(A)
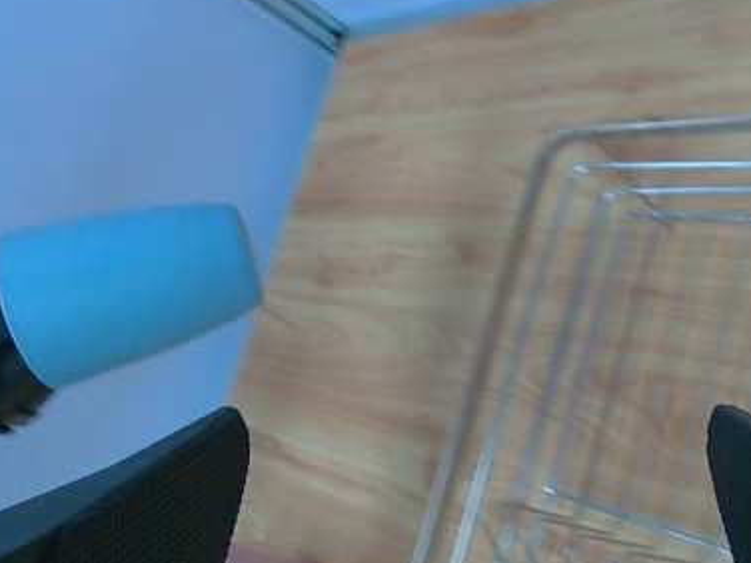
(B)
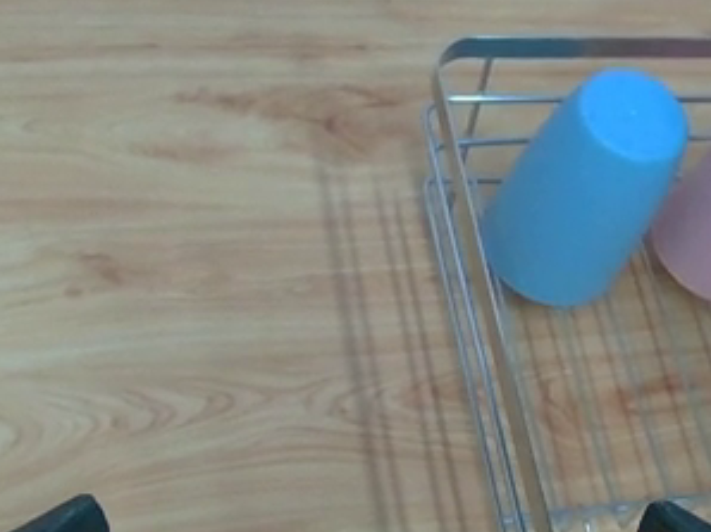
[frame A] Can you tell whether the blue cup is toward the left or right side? left
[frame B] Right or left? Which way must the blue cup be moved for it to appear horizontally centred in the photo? left
